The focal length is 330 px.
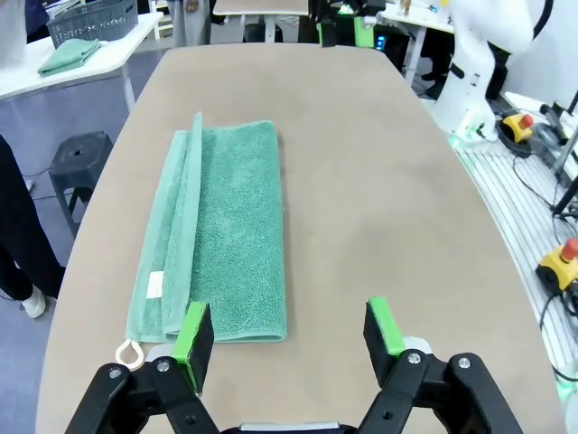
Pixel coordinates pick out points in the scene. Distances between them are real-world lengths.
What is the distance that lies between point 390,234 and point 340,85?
39.9cm

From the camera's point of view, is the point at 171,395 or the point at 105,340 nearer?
the point at 171,395

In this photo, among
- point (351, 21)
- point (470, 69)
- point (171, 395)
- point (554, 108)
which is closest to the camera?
point (171, 395)

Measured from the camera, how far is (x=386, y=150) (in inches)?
20.32

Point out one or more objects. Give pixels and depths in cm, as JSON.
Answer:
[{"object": "towel", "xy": [227, 227], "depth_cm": 39.8}]

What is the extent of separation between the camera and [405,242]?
398 mm

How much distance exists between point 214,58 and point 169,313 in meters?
0.645

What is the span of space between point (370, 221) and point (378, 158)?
0.449 ft

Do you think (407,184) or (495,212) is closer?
(407,184)

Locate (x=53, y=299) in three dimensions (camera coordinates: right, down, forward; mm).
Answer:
(-1074, 351, 1219)

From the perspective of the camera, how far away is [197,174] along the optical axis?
438mm

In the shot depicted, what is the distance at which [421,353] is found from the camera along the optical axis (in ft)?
0.327

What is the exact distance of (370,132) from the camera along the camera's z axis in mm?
547

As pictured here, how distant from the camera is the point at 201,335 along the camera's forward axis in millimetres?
123

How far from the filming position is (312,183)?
0.458 metres

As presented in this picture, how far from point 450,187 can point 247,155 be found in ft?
1.053

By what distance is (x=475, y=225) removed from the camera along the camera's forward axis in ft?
1.392

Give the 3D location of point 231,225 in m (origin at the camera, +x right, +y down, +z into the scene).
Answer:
(-0.067, 0.002, 0.400)
